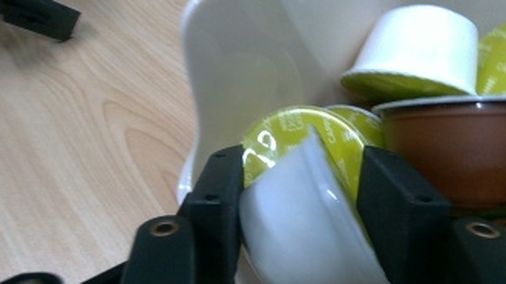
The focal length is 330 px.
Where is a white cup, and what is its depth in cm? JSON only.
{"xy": [312, 255], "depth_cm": 8.1}
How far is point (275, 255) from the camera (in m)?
0.083
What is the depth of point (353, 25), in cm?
12.5
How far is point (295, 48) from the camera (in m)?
0.113
